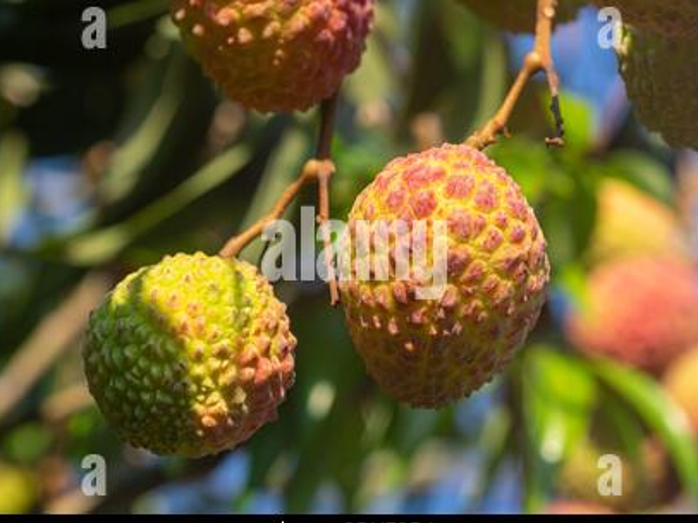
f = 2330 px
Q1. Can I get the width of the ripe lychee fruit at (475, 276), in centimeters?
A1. 2.6

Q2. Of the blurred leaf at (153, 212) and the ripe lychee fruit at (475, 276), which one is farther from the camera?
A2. blurred leaf

